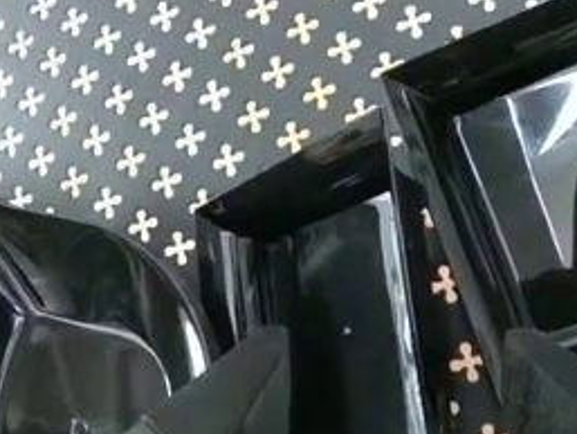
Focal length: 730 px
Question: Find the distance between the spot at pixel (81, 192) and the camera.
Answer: 18.0 centimeters

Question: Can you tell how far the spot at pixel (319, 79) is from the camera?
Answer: 16.2 centimeters

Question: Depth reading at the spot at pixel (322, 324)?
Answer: 15.3 centimeters

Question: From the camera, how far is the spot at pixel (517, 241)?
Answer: 13.4 centimeters

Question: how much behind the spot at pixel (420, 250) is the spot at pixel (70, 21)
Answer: 4.6 centimeters

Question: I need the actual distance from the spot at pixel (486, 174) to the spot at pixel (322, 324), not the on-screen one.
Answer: 4.6 centimeters

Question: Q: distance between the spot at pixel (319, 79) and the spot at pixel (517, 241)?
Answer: 5.8 centimeters

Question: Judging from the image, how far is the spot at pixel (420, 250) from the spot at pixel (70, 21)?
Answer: 10.9 centimeters

